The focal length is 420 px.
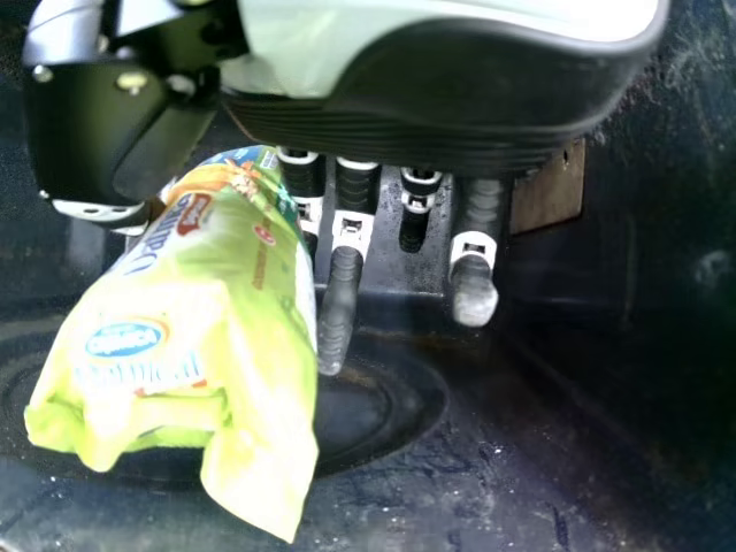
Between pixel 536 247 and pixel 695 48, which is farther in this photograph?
pixel 536 247

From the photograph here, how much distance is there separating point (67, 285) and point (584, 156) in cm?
29.1

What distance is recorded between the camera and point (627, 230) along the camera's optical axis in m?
0.10

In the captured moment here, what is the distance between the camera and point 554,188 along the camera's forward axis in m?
0.17

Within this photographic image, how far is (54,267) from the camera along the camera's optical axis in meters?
0.21

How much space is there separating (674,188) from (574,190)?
0.07 meters

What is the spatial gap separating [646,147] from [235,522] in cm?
12.4

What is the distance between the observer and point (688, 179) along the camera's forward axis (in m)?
0.07

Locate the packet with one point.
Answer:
[174, 358]

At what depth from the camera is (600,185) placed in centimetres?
11.9

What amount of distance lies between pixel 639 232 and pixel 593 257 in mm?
30

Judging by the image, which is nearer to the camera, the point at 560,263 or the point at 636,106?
the point at 636,106

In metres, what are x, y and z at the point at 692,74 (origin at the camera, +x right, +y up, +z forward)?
(0.063, 0.035, 0.066)

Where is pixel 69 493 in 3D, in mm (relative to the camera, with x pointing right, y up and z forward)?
(-68, -53, 64)

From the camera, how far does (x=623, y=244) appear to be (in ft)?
0.33

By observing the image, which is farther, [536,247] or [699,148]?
[536,247]

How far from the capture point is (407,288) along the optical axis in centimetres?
32.5

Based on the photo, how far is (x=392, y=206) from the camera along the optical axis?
12.88 inches
